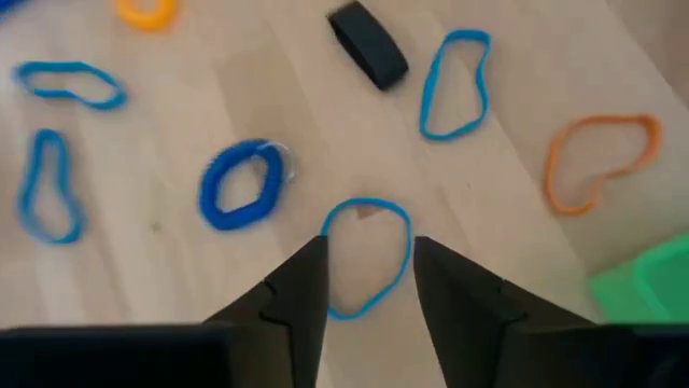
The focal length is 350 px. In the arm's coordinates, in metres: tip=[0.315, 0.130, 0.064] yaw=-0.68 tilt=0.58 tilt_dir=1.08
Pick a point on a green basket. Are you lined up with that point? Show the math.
Green basket: at (640, 290)
Going straight down, the gripper lands at: (381, 258)
Gap right in the picture ≈ 0.090 m
Gap up in the picture ≈ -0.013 m
Picture right, in the arm's axes = (cos(yaw), sin(yaw)) = (cos(-0.68), sin(-0.68)) = (0.778, -0.629)
Picture up, in the arm's axes = (-sin(yaw), cos(yaw)) = (0.629, 0.778)
Move = gap right × picture right + gap up × picture up = 0.090 × (0.778, -0.629) + (-0.013) × (0.629, 0.778) = (0.062, -0.067) m
Target = tip + move = (0.315, 0.130) + (0.062, -0.067) = (0.377, 0.063) m
Distance to move = √(0.062² + (-0.067)²) = 0.091 m
Lined up (within 0.02 m)? 0.091 ≥ 0.02, so no
